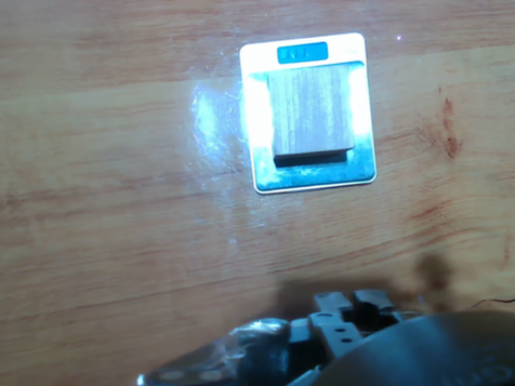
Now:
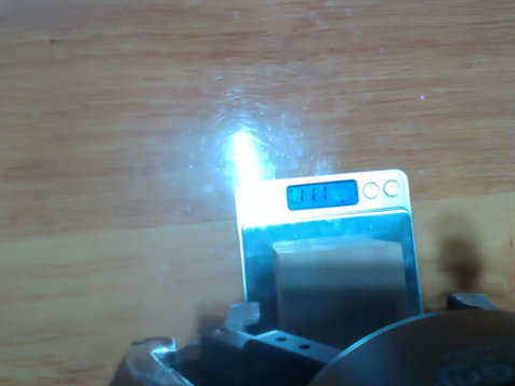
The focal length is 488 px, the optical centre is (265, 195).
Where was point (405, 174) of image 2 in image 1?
[362, 36]
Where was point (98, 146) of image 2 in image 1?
[142, 22]
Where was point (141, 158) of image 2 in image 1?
[172, 30]
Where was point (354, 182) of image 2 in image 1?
[325, 43]
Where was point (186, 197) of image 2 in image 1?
[205, 58]
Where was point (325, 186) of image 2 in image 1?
[304, 47]
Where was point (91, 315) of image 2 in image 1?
[140, 142]
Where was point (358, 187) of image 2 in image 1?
[328, 47]
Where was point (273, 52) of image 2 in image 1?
out of view
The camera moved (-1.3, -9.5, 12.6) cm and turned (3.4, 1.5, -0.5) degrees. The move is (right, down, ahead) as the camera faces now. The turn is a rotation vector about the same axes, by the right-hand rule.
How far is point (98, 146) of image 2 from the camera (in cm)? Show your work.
In image 1: (142, 22)
Lens distortion: small
Corrected for the turn = (142, 22) rotated by (-3.4, -1.5, 0.5) degrees = (132, 52)
Parallax in y = 52 − 146 = -94 px
Pixels from centre = 52 − 195 = -143 px
Depth = (focal length × move down − pixels from centre × move ahead) / parallax = (488 × (-9.5) − (-143) × 12.6) / (-94) = (-4636 − (-1801.8)) / (-94) = -2834.2 / (-94) = 30.2 cm
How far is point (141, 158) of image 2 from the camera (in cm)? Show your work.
In image 1: (172, 30)
Lens distortion: small
Corrected for the turn = (172, 30) rotated by (-3.4, -1.5, 0.5) degrees = (162, 60)
Parallax in y = 60 − 158 = -98 px
Pixels from centre = 60 − 195 = -135 px
Depth = (focal length × move down − pixels from centre × move ahead) / parallax = (488 × (-9.5) − (-135) × 12.6) / (-98) = (-4636 − (-1701)) / (-98) = -2935 / (-98) = 29.9 cm
